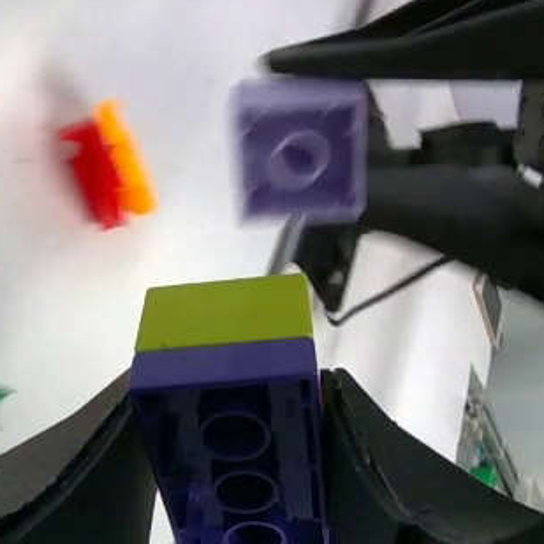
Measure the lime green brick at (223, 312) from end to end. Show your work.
Physical size: about 3.1 cm
Endpoints: (142, 320), (309, 304)
Size in pixels = sqrt((309 - 142)^2 + (320 - 304)^2) = 168 px
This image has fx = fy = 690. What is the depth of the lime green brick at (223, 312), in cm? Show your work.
Depth = focal length * physical size / size in pixels = 690 * 3.1 / 168 = 12.7 cm
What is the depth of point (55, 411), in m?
0.311
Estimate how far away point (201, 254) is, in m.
0.408
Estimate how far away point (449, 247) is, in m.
0.175
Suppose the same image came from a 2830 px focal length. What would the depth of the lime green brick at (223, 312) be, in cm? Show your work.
Depth = focal length * physical size / size in pixels = 2830 * 3.1 / 168 = 52.2 cm
